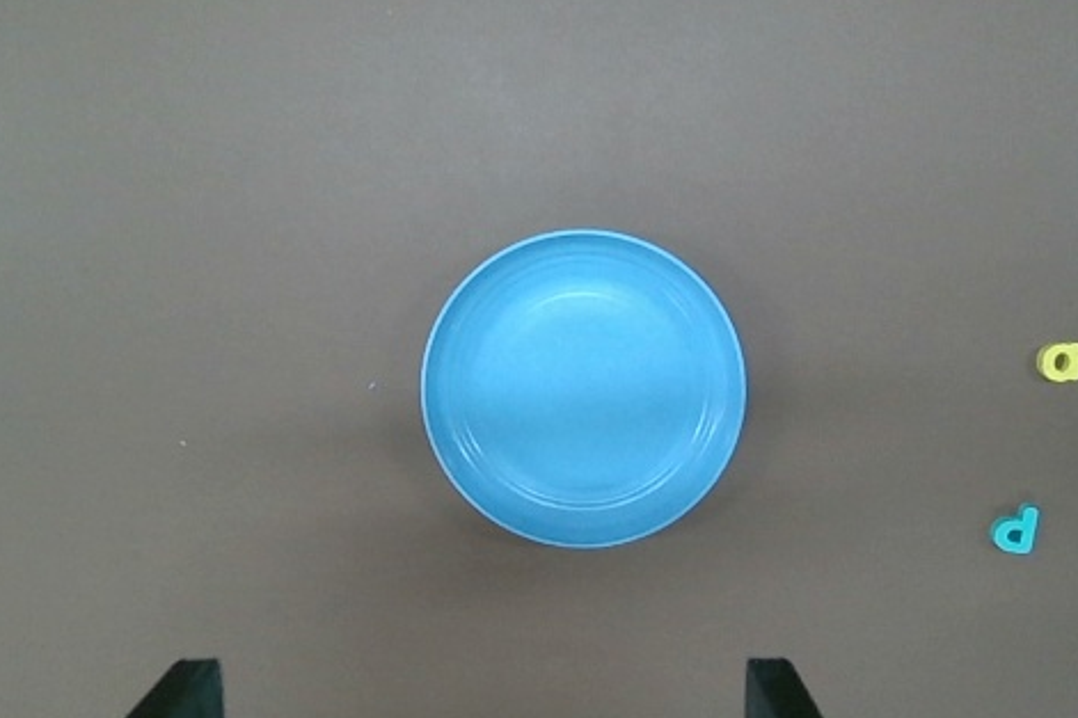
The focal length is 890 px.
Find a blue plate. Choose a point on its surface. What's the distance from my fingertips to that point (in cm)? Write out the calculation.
Where the fingertips would meet: at (486, 679), depth ~ 16.4 cm
Blue plate: at (584, 362), depth ~ 55.5 cm
Ahead = object depth - fingertip depth = 55.5 - 16.4 = 39.1 cm
Right of the fingertips ~ 3.7 cm
Down from the fingertips ~ -5.1 cm
Distance = sqrt(ahead**2 + right**2 + down**2) = sqrt(39.1**2 + 3.7**2 + (-5.1)**2) = 39.6 cm
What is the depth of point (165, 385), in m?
0.568
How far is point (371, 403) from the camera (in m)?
0.568
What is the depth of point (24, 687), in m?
0.599
